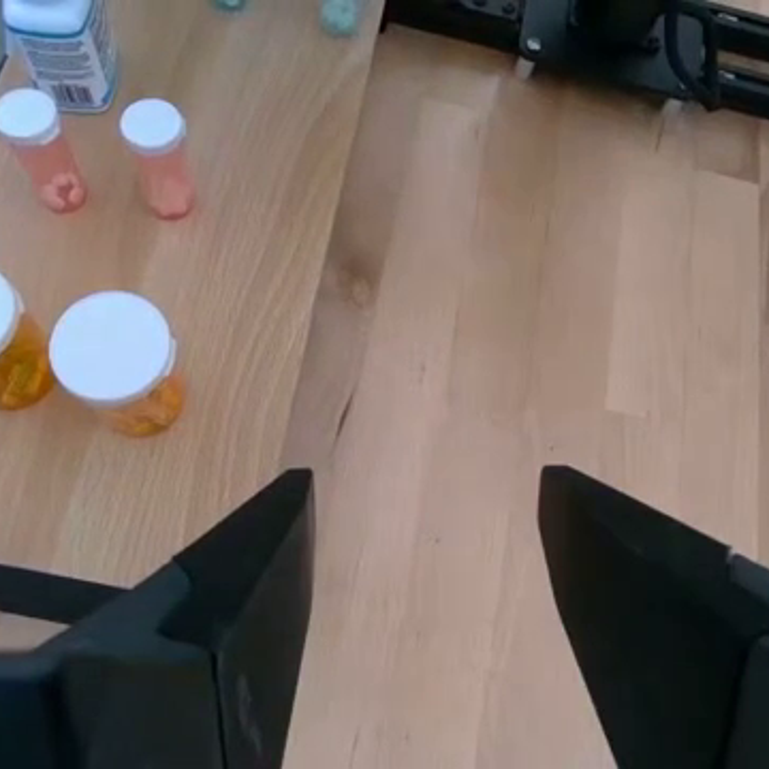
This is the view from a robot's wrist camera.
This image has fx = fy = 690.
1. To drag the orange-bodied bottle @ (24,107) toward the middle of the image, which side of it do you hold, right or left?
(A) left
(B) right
B
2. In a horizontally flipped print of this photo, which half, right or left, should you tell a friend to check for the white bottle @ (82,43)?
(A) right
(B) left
A
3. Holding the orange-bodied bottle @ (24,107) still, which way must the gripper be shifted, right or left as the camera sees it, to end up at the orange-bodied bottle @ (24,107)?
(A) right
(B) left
B
